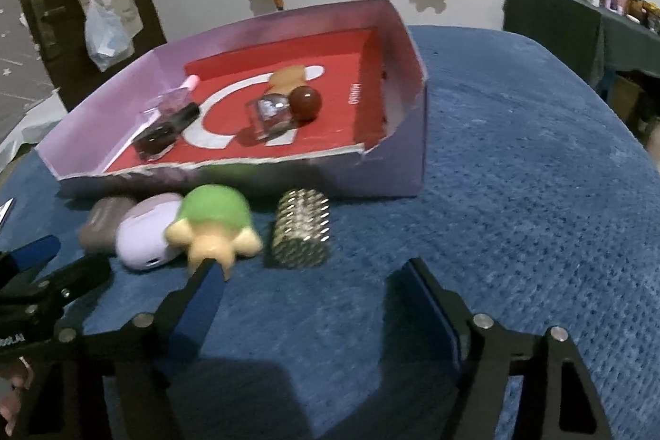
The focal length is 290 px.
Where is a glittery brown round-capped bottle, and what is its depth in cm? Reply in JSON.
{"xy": [300, 236], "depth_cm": 12.1}
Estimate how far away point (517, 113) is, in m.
0.19
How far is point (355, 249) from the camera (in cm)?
13.7
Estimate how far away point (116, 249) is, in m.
0.16
